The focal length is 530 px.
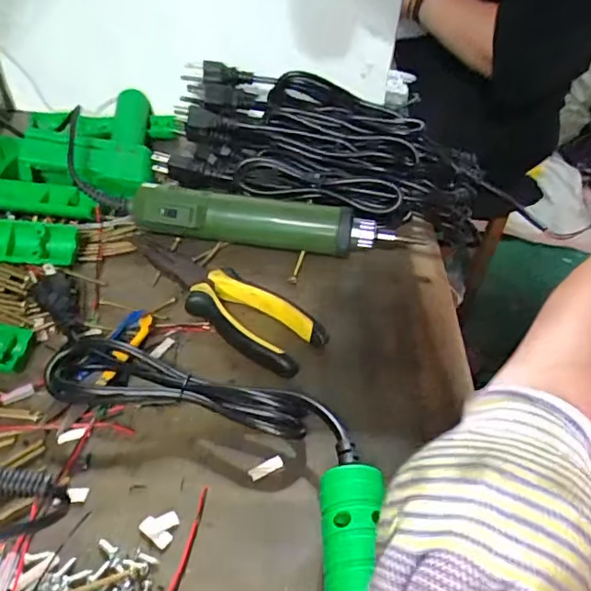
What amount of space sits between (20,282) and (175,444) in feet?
0.61

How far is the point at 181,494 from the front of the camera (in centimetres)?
29.9

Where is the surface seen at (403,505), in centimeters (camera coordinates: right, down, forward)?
(4.2, 8.2, 20.7)

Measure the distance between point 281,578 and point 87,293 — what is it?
251mm

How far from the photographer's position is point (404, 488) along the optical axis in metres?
0.21

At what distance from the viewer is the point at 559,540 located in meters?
0.17

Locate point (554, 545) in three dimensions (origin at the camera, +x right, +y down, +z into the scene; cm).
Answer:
(8.4, 8.1, 17.3)

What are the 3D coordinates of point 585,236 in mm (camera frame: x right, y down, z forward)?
(956, -196, 1755)

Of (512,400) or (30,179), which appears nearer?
(512,400)

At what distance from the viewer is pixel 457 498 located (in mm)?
191

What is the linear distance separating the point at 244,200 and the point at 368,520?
0.905 feet

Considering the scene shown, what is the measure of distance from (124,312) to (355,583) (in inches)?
9.99

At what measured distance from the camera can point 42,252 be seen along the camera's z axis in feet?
1.34

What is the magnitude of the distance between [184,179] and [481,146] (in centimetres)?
62.0

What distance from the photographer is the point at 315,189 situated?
19.05 inches

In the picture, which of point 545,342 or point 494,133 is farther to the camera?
point 494,133

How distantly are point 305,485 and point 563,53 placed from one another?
35.83 inches

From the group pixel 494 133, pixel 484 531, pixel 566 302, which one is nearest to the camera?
pixel 484 531

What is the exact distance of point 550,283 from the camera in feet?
6.10

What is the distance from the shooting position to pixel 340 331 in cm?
40.0

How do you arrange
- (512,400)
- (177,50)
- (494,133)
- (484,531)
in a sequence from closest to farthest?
(484,531) < (512,400) < (177,50) < (494,133)

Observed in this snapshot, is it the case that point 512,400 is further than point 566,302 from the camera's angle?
No

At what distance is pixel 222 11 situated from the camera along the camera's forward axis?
513 millimetres
